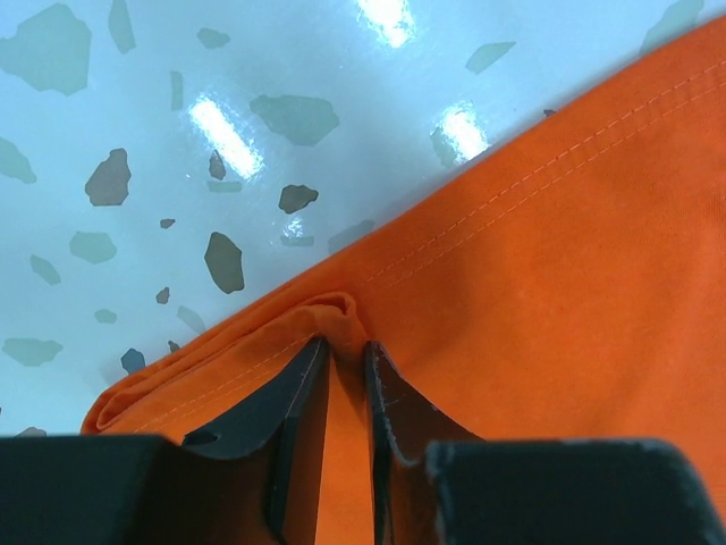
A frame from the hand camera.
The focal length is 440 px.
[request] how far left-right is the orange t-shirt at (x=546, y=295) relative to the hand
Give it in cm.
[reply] Probably 6.6 cm right.
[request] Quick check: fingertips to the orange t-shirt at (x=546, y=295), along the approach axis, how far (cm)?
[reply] I'd say 1.1 cm.
